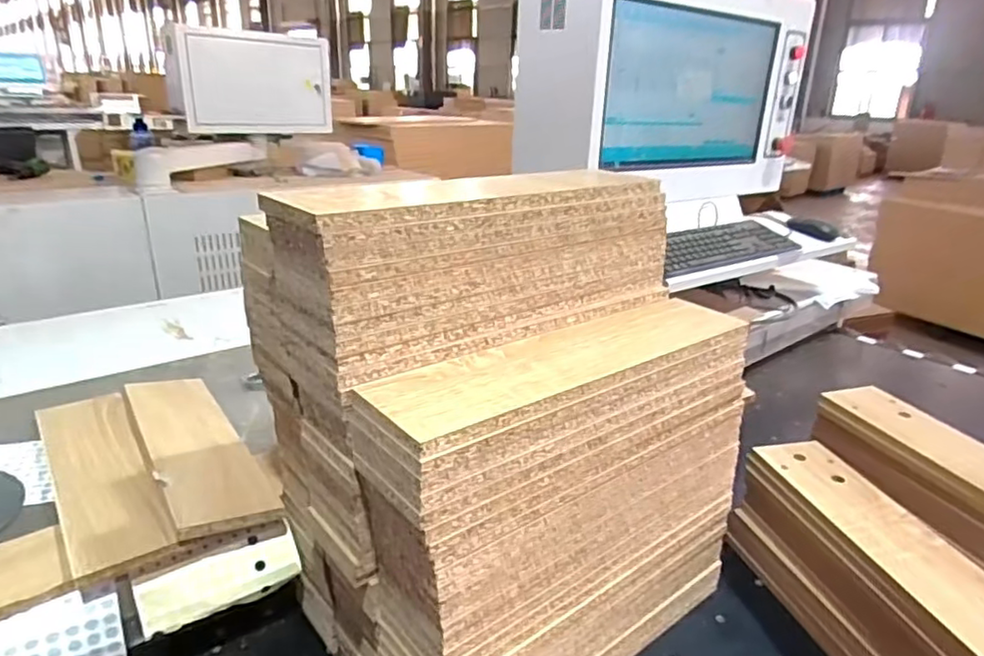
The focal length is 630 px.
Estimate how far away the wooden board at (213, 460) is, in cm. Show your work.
Opposite edges: (172, 380), (233, 530)
Real size ≈ 18.0 cm
Size in the image = √((233 − 172)² + (530 − 380)²) = 162 px
Distance = focal length × real size / size in the image = 630 × 18.0 / 162 = 70.0 cm
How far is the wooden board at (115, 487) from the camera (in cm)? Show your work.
Opposite edges: (84, 399), (125, 565)
Real size ≈ 17.7 cm
Size in the image = √((125 − 84)² + (565 − 399)²) = 171 px
Distance = focal length × real size / size in the image = 630 × 17.7 / 171 = 65.2 cm
